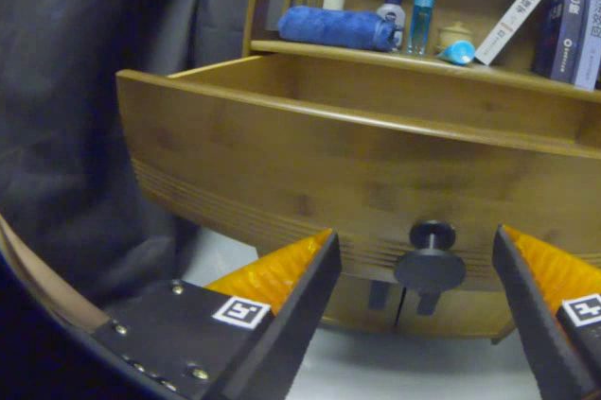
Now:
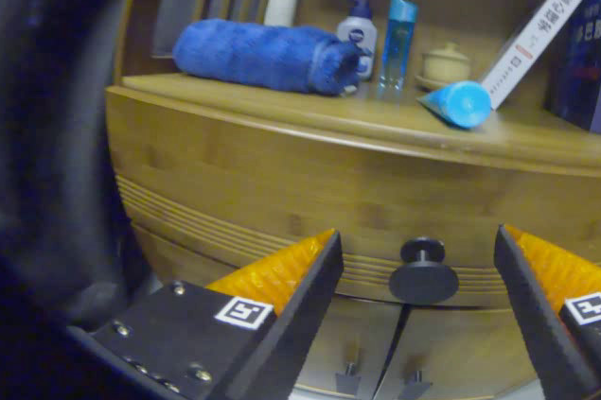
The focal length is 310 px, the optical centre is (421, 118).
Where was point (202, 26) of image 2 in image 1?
[297, 10]
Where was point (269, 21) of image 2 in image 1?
[327, 6]
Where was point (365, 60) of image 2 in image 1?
[398, 34]
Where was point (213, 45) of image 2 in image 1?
[310, 22]
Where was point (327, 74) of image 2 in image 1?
[384, 39]
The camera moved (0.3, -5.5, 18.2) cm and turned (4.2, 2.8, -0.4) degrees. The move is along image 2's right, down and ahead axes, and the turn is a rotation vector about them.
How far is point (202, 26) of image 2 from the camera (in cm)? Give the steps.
Same point in image 1: (297, 10)
Lens distortion: too large to triangulate
Estimated depth ≈ 22.0 cm
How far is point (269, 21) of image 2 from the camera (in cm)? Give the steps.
Same point in image 1: (327, 6)
Lens distortion: too large to triangulate
Estimated depth ≈ 39.4 cm
